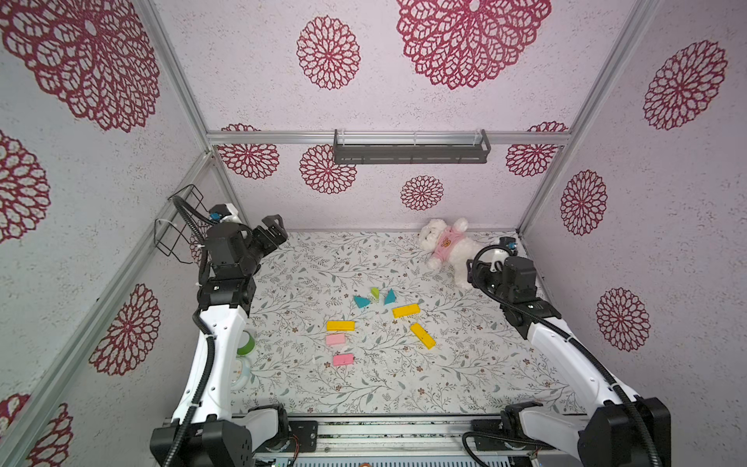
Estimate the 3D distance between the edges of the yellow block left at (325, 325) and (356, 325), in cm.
10.1
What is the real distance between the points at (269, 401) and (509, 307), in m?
0.68
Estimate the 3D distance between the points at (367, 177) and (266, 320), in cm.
62.5
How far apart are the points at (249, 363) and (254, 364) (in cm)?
1.9
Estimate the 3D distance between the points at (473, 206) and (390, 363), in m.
0.72
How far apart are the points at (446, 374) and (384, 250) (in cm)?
52.1
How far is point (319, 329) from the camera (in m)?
0.96
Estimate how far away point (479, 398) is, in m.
0.82
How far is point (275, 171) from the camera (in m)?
1.06
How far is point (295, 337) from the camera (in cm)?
93.7
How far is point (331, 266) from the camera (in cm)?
111.9
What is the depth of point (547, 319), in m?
0.56
